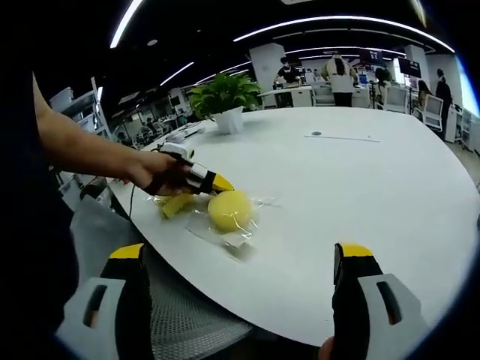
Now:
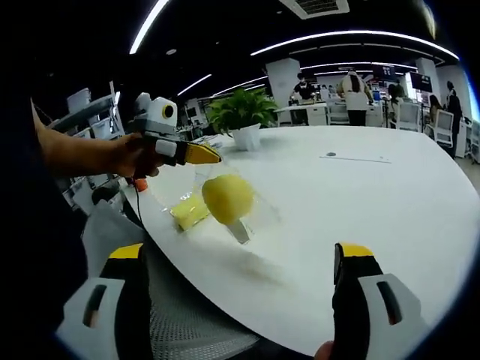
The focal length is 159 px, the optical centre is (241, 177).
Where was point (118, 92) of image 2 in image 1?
[101, 87]
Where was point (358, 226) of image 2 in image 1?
[348, 204]
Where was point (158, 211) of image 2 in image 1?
[142, 201]
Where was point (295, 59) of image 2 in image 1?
[279, 44]
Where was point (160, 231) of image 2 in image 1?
[145, 221]
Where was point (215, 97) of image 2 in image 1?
[198, 84]
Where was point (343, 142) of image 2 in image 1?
[329, 122]
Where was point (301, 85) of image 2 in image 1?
[284, 69]
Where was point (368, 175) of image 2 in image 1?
[356, 153]
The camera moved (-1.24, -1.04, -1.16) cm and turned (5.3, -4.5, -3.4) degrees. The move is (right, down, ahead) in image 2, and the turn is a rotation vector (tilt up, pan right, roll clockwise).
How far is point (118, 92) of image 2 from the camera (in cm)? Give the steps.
In image 1: (101, 87)
Lens distortion: too large to triangulate
Estimated depth ≈ 290.8 cm
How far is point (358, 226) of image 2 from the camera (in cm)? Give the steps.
In image 1: (348, 204)
Lens distortion: too large to triangulate
Estimated depth ≈ 22.8 cm
